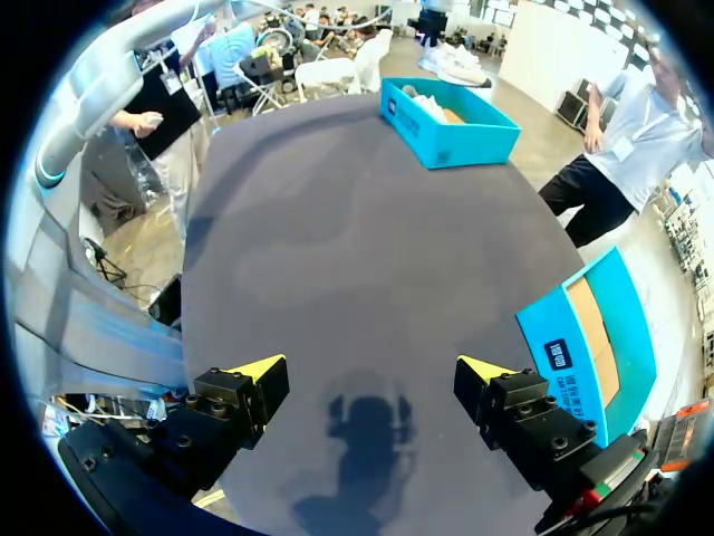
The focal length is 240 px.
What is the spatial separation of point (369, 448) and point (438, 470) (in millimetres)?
125

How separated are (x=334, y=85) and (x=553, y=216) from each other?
219.9 centimetres

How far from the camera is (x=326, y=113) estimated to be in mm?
694

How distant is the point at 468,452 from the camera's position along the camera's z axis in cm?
28.5

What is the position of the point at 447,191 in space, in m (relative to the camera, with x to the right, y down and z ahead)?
(0.182, -0.202, 0.524)

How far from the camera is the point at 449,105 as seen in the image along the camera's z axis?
2.334 ft

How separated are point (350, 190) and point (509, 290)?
16.03 inches

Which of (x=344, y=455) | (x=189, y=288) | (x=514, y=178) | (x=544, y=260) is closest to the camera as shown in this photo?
(x=344, y=455)

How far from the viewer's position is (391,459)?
0.284m

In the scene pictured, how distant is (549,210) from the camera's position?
52.8 cm

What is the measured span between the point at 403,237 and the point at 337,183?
21.0 centimetres

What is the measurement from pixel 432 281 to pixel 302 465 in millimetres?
394

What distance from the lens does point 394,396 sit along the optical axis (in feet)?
1.088

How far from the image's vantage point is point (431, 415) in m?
0.318

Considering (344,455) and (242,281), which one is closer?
(344,455)

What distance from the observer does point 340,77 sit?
4.640 ft

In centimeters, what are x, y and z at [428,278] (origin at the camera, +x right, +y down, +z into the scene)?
(10.3, 0.7, 42.3)

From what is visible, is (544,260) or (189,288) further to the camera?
(544,260)

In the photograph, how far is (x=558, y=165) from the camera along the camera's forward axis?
1.951 metres

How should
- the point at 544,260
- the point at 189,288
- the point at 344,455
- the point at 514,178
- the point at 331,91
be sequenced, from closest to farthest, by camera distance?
1. the point at 344,455
2. the point at 189,288
3. the point at 544,260
4. the point at 514,178
5. the point at 331,91

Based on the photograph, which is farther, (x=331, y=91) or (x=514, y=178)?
(x=331, y=91)

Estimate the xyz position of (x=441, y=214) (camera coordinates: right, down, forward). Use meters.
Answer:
(0.151, -0.131, 0.490)

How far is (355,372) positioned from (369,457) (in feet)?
0.480
